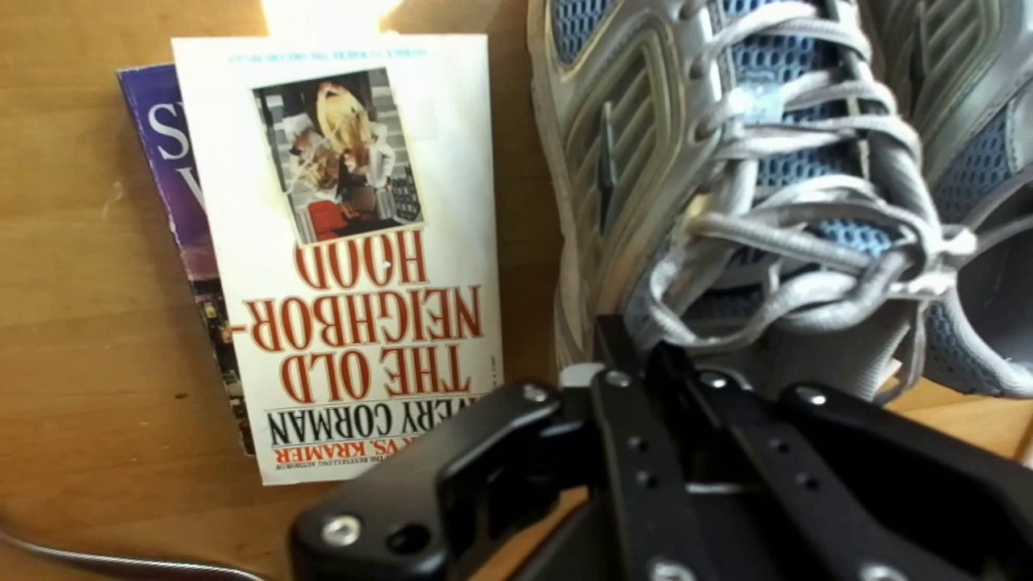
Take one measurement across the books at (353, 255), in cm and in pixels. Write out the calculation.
True size ~ 10.4 cm
Edge pixels: (217, 263), (496, 248)
Apparent size = sqrt((496 - 217)**2 + (263 - 248)**2) = 279 px
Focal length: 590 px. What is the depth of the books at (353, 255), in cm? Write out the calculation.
Depth = focal length * true size / apparent size = 590 * 10.4 / 279 = 22.0 cm
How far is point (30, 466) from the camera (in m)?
0.292
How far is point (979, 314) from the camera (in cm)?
22.3
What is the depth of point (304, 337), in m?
0.235
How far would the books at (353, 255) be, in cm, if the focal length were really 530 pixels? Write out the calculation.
Depth = focal length * true size / apparent size = 530 * 10.4 / 279 = 19.8 cm
